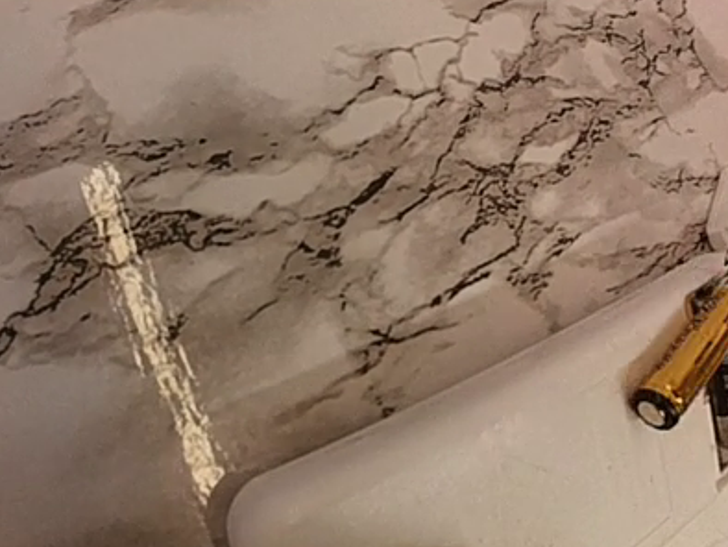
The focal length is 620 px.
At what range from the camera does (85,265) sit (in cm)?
10.7

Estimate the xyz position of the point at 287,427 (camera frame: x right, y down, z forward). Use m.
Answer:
(-0.014, 0.029, 0.113)

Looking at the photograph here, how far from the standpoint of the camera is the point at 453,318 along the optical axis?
0.429 ft

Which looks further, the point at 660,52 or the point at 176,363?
the point at 660,52

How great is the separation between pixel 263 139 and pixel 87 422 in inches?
2.58

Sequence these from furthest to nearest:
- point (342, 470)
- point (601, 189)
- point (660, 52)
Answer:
point (660, 52) > point (601, 189) > point (342, 470)

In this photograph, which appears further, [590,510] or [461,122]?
[461,122]

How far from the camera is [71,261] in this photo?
106mm

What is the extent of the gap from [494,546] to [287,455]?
1.61 inches

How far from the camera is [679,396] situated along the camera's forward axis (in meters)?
0.112

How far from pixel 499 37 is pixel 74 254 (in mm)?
119

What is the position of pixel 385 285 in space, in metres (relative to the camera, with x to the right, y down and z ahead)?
(0.004, 0.002, 0.127)

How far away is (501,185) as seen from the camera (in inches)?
5.67

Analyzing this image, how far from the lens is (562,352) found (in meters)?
0.117

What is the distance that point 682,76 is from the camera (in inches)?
7.33

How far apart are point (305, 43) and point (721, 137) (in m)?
0.144

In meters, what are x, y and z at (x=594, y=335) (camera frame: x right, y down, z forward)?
(0.047, 0.012, 0.120)

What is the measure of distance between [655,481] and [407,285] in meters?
0.067

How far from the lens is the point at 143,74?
12.0cm

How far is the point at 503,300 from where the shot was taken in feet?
0.447

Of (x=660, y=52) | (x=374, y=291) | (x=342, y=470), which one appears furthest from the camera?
(x=660, y=52)

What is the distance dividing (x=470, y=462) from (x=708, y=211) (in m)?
0.125

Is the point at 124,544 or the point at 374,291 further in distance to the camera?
the point at 374,291
